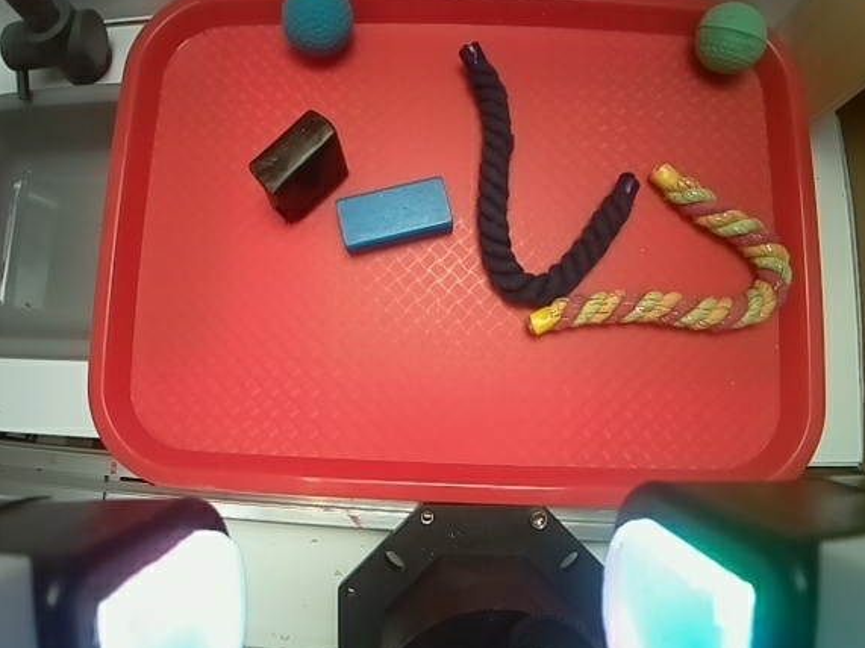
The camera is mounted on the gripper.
Operator: If a visual-servo error is the blue block seen at (396, 212)'s pixel position minus the green ball seen at (732, 37)'s, does the x part of that error point left or right?
Robot: left
Operator: To drag the black box seen at (299, 164) toward the centre of the photo, which way should it be pulled, right or left?
Robot: right
Operator: If the blue ball seen at (315, 15) slid into the green ball seen at (732, 37), which way would the green ball seen at (732, 37) get knocked from the camera's view, right or left?
Robot: right
